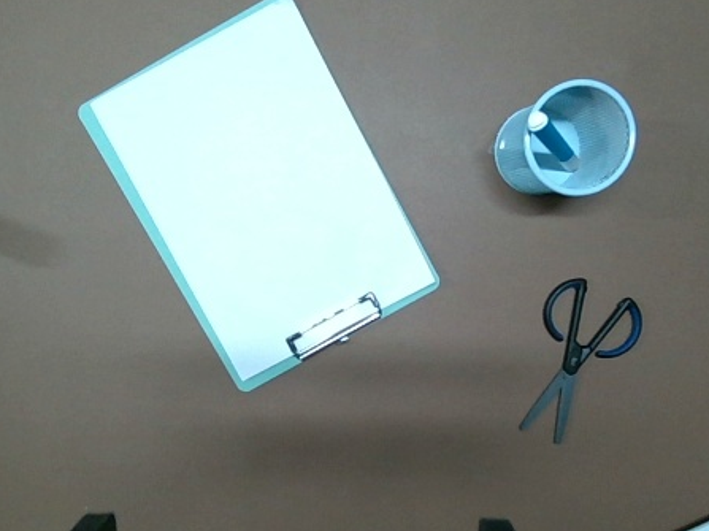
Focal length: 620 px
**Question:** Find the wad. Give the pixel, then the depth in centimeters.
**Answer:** No wad in view, so I can't say.

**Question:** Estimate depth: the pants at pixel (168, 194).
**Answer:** I don't see the pants anywhere in the frame.

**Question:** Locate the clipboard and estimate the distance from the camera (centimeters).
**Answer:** (256, 191), 58.1 centimetres

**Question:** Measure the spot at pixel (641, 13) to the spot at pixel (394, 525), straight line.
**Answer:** Estimated: 54.3 centimetres.

